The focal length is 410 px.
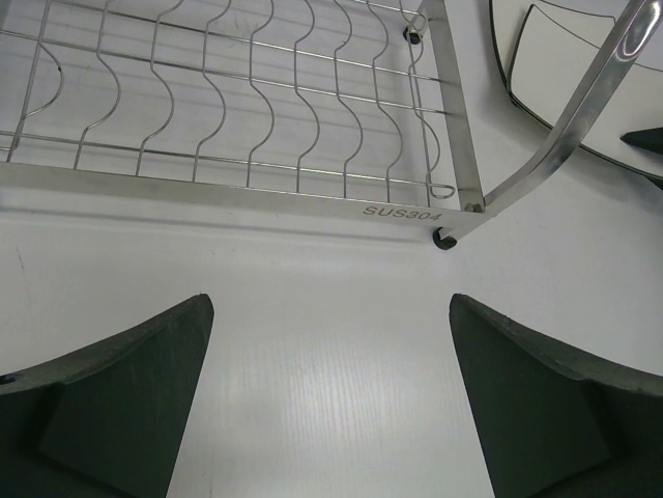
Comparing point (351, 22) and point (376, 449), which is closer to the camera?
point (376, 449)

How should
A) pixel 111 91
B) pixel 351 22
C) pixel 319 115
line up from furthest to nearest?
pixel 351 22, pixel 319 115, pixel 111 91

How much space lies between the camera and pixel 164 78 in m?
0.37

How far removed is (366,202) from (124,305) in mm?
192

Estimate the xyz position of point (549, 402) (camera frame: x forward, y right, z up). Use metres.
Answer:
(0.081, 0.043, -0.029)

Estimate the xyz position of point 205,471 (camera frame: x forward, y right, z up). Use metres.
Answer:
(0.278, -0.088, -0.149)

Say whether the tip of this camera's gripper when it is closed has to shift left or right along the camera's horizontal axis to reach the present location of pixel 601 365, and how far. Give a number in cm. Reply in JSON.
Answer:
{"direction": "right", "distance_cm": 5.6}

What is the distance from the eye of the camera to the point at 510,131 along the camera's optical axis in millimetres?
472

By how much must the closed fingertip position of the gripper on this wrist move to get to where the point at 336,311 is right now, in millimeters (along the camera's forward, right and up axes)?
(192, 4, -30)

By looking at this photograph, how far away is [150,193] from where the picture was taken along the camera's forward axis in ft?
0.91

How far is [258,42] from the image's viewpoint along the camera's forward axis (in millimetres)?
410

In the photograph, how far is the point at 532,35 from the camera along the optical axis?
50.8cm

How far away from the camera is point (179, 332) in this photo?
119 millimetres

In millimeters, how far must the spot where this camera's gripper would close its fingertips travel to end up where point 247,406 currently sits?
186

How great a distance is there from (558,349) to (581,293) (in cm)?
39.2

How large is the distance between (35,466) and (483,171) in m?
0.45

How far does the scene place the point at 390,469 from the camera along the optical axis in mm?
313

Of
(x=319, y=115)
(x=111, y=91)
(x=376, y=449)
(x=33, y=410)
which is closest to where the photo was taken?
(x=33, y=410)

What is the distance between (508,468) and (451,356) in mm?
267

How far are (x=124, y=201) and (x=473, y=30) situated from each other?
1.527ft

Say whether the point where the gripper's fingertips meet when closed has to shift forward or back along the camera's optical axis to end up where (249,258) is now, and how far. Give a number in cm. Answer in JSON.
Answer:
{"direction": "forward", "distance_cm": 18.5}

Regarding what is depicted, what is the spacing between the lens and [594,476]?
6.9 cm

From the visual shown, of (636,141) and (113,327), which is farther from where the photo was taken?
(636,141)

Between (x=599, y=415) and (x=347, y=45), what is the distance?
1.501 ft

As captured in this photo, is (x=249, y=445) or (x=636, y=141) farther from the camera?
(x=636, y=141)

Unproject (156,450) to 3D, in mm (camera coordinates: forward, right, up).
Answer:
(104, -46, -50)

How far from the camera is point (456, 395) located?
347mm
